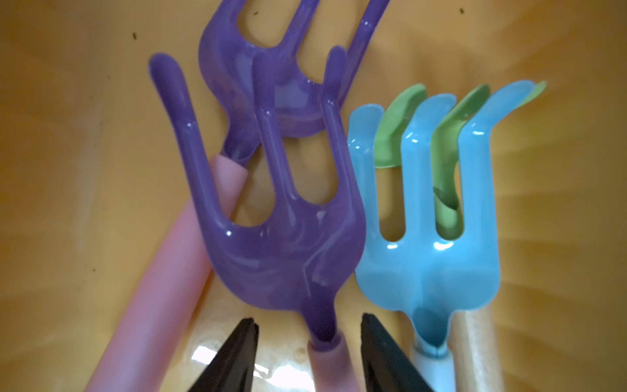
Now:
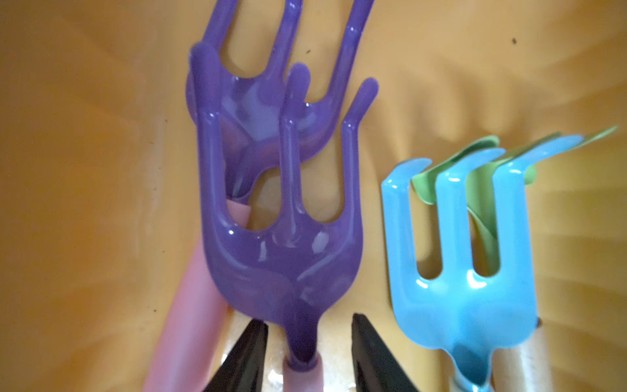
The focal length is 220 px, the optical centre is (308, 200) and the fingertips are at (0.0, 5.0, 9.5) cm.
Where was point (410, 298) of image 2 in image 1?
[373, 260]
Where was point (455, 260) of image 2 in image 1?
[418, 224]
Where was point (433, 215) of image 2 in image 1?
[394, 175]
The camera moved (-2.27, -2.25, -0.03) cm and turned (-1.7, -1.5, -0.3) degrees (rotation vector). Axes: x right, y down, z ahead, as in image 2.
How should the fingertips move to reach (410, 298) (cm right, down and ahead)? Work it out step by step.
Same point in image 1: (373, 260)
Lens distortion: small
With the camera's turn undone = (373, 260) rotated by (1.7, 1.5, 0.3) degrees = (378, 254)
Disparity in y = 254 - 298 = -44 px
Pixels from centre = 254 - 200 = 54 px
Depth = (focal length * move down - pixels from centre * move ahead) / disparity = (220 * (-2.25) - 54 * (-0.03)) / (-44) = (-495 - (-1.62)) / (-44) = -493.38 / (-44) = 11.2 cm
Right of the camera: about 5.2 cm
Down from the camera: about 4.7 cm
Offset = (right, down, depth) - fingertips = (5.2, 4.7, 11.2) - (0.0, 5.0, 9.5) = (5.2, -0.3, 1.7) cm
Between the fingers? no
